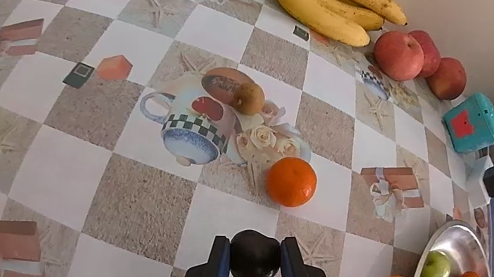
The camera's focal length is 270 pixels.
[request] Which side edge of the image is the teal box at x=475, y=123 close to, left or right? Return JSON.
[reply] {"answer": "right"}
[request] Which side of the steel bowl at x=455, y=237 do I nudge, right or left, so it ends up closer to the middle of the image? Return JSON.
[reply] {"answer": "right"}
